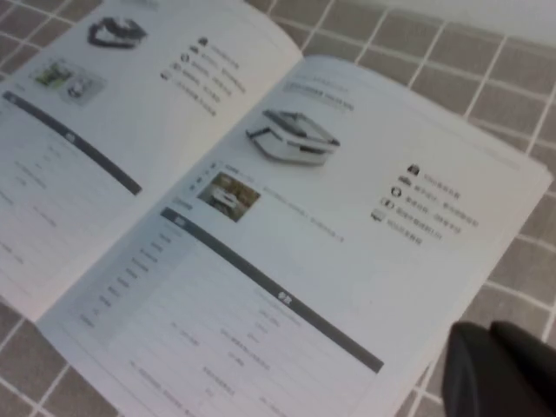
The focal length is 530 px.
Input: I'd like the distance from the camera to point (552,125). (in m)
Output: 0.365 m
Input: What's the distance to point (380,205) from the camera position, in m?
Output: 0.345 m
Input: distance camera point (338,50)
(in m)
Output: 0.422 m
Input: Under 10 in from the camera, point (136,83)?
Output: No
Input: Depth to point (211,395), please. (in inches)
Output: 11.8 in
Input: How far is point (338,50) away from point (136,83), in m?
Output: 0.162 m
